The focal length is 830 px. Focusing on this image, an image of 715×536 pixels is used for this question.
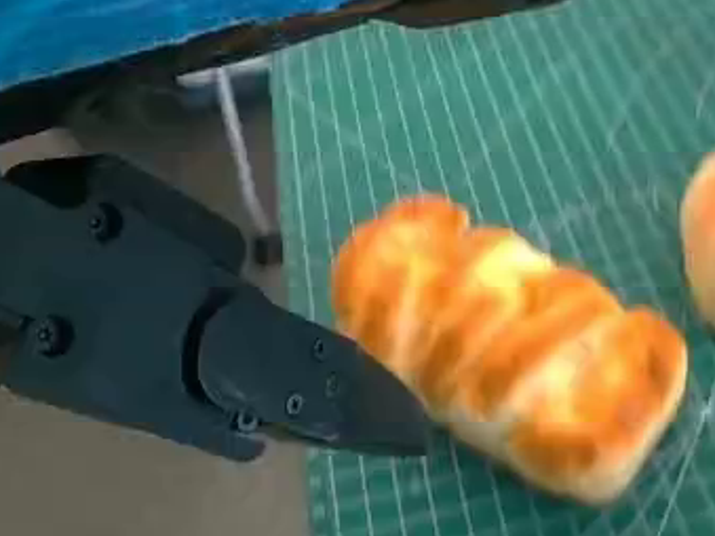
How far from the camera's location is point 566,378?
0.696 ft

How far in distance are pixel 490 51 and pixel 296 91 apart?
0.089m

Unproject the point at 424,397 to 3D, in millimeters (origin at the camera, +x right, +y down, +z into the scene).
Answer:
(19, 36, 232)

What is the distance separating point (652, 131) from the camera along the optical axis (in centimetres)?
30.8

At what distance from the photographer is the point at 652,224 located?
11.19 inches

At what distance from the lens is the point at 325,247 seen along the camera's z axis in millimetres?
316

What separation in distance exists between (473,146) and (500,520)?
0.149 m

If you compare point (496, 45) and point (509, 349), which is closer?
point (509, 349)

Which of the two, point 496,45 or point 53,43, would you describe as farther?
point 496,45

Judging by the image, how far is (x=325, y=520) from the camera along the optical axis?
254mm

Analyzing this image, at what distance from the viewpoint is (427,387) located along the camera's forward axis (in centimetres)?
23.0

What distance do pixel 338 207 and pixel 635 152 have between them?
11.6 cm

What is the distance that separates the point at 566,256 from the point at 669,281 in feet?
0.119

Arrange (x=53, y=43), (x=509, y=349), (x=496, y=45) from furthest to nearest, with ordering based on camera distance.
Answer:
(x=496, y=45), (x=509, y=349), (x=53, y=43)

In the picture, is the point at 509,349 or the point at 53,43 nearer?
the point at 53,43

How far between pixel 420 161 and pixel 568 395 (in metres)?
0.143

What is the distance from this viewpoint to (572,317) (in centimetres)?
21.8

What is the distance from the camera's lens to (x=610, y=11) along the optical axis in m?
0.352

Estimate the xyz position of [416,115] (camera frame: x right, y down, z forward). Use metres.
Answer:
(0.025, -0.064, 0.345)

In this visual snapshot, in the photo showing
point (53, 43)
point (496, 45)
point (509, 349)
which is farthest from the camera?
point (496, 45)

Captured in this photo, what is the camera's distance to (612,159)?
30.5 centimetres

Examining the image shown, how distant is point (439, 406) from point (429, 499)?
0.036 m

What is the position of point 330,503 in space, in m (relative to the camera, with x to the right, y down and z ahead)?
(-0.008, 0.071, 0.256)
